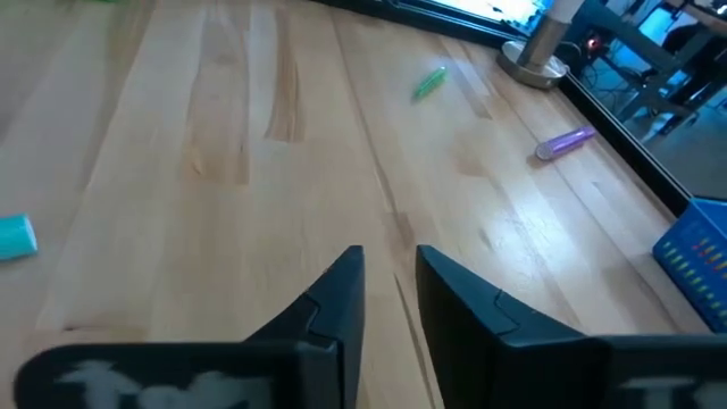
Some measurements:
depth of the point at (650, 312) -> Roughly 28 cm.
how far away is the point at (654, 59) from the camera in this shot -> It's 264 cm away.
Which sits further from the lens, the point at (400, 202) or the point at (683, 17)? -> The point at (683, 17), it's more distant.
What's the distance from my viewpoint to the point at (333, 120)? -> I'd estimate 32 cm.
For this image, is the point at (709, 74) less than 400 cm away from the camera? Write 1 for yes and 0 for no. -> 1
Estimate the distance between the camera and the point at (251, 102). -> Around 30 cm.
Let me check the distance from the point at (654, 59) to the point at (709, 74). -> ~44 cm
